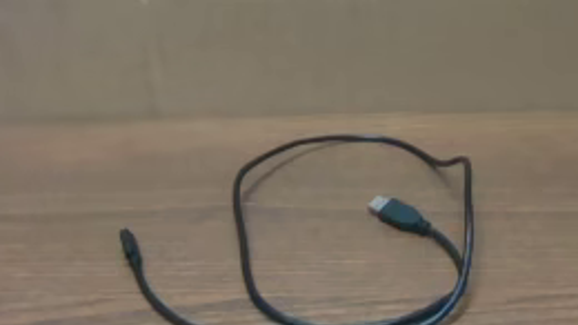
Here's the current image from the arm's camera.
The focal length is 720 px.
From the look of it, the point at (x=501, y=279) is 0.412 m from the camera.
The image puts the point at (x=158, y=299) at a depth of 0.418 m.
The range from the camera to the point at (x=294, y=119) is 0.634 m.
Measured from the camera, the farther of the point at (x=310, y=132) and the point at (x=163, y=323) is the point at (x=310, y=132).
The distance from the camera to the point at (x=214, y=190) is 0.529 m.
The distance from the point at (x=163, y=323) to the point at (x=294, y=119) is 0.273 m.
